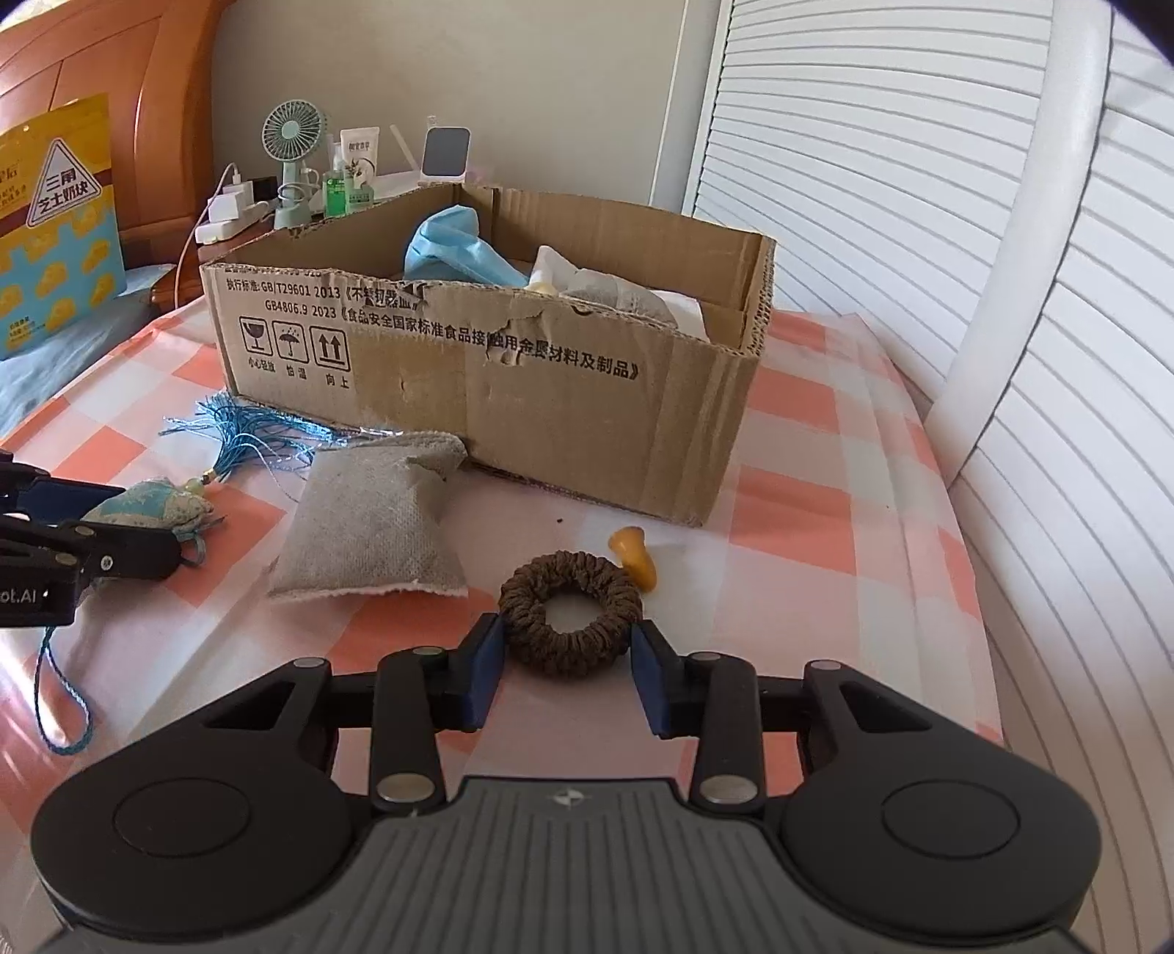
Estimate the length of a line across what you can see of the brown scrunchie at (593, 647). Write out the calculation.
True size ≈ 3.8 cm
Edges: (558, 551), (585, 675)
Size in the image = sqrt((585 - 558)^2 + (675 - 551)^2) = 127 px
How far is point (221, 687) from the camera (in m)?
0.140
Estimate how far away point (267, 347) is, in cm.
22.0
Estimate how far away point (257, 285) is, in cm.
19.8
